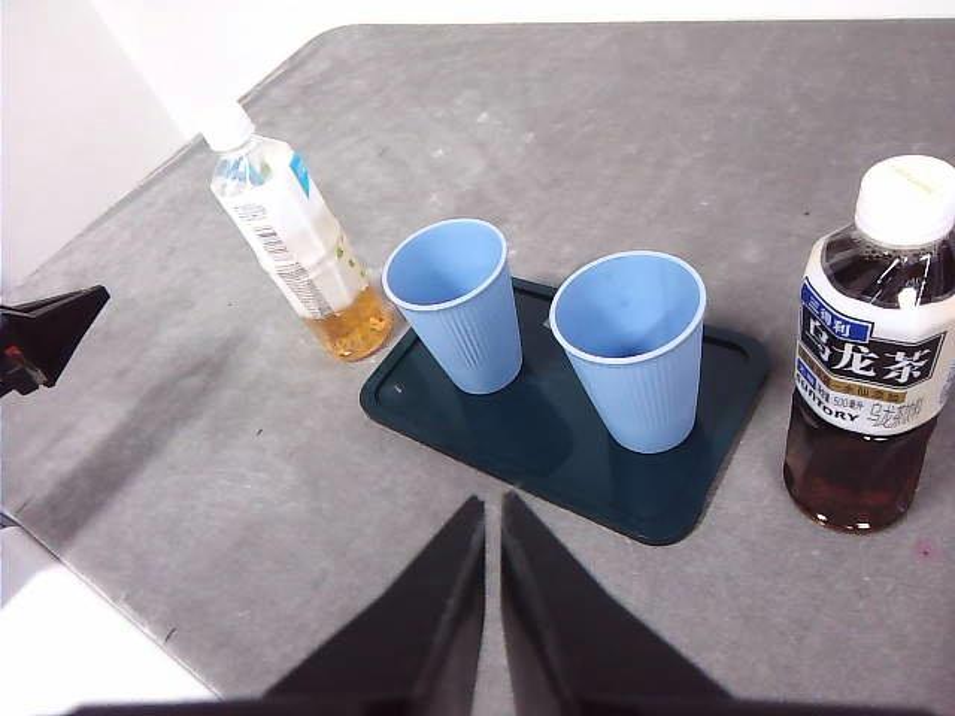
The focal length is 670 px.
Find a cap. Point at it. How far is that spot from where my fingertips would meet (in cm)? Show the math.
Where the fingertips would meet: pixel (494, 517), depth: about 12.3 cm
Cap: pixel (906, 193), depth: about 22.9 cm
Forward = object depth - fingertip depth = 22.9 - 12.3 = 10.6 cm
Right of the fingertips: about 14.0 cm
Down from the fingertips: about -8.5 cm
Total distance = sqrt(forward^2 + right^2 + down^2) = sqrt(10.6^2 + 14.0^2 + (-8.5)^2) = 19.5 cm
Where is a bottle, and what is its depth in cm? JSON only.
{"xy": [876, 312], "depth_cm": 24.8}
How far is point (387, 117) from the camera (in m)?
0.799
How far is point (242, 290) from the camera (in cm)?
65.7
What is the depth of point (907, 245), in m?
0.234
